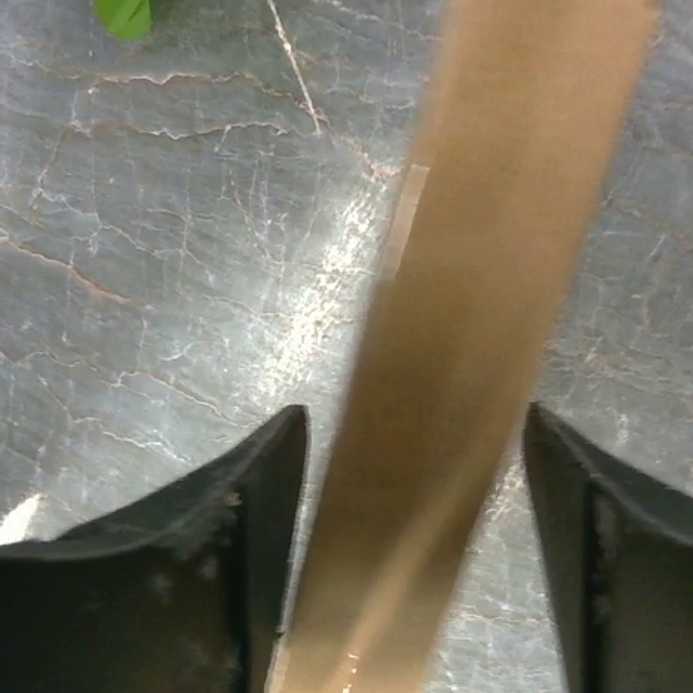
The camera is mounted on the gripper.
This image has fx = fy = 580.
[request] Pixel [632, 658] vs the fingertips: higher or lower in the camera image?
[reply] lower
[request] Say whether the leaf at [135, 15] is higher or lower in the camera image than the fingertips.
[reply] higher
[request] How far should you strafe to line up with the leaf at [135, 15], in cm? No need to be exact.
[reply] left by 10 centimetres
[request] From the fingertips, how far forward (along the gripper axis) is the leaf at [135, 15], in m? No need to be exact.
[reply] 0.16 metres
